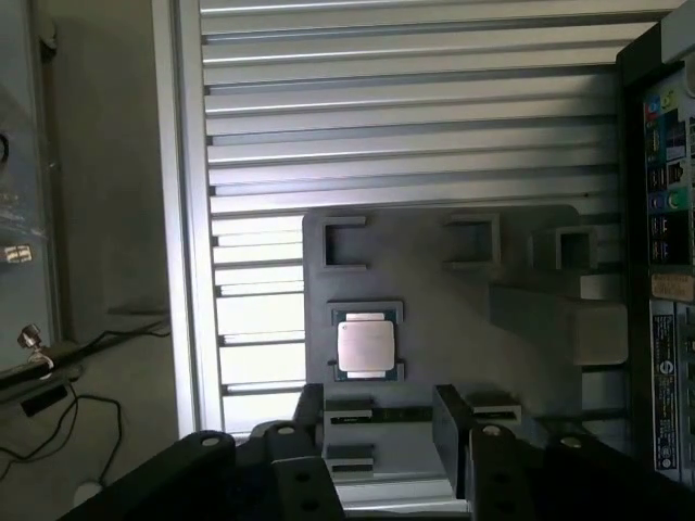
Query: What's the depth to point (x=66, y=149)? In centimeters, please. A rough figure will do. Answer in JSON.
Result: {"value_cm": 114}
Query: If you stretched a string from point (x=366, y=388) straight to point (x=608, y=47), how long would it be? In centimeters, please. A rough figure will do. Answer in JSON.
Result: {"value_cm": 32}
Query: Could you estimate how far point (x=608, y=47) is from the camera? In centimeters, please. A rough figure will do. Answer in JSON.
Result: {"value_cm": 33}
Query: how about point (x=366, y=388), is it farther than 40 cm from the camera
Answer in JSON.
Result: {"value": false}
